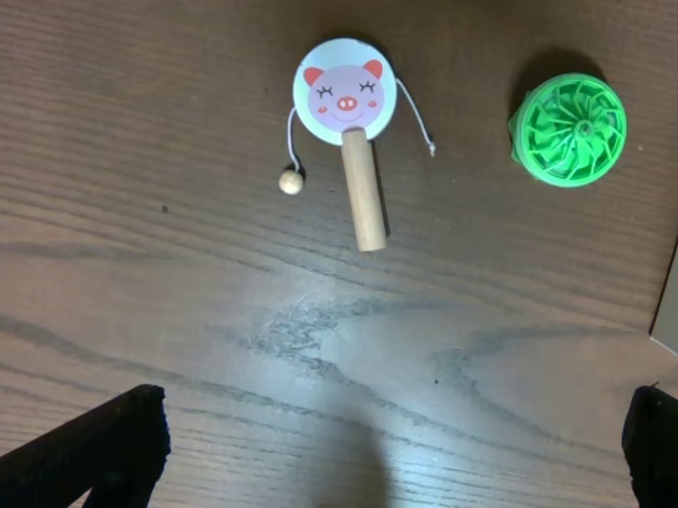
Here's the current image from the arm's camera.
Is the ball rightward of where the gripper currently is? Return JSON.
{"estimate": false}

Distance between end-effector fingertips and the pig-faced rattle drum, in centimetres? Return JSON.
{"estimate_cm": 17.4}

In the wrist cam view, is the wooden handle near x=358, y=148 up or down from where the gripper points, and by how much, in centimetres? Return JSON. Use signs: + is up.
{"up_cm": 1.1}

